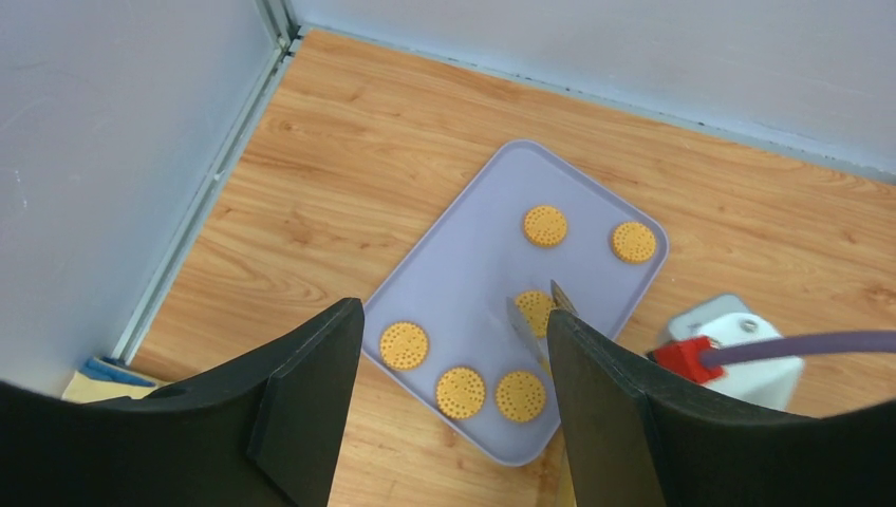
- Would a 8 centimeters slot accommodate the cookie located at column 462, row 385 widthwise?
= Yes
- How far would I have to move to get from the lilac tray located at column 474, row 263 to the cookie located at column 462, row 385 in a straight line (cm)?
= 13
